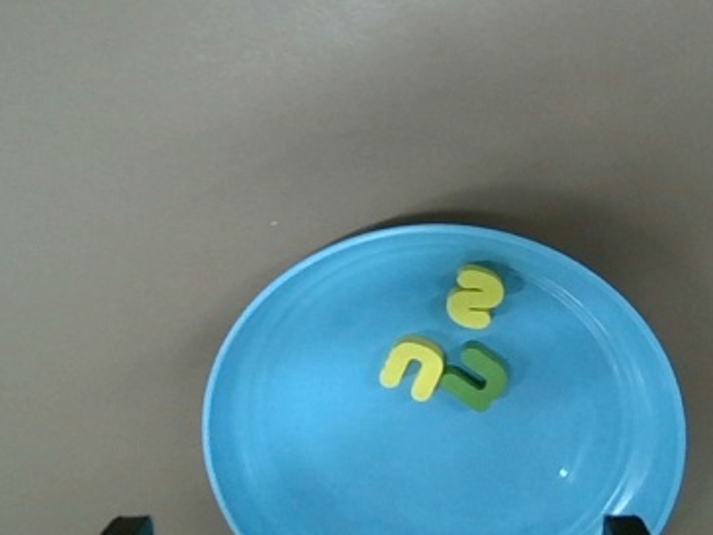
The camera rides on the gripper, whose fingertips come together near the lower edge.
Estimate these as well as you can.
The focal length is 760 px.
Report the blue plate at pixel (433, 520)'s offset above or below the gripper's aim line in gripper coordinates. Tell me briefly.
You'd move 7.6 cm down.

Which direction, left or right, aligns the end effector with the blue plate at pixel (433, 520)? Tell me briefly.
My answer: right.

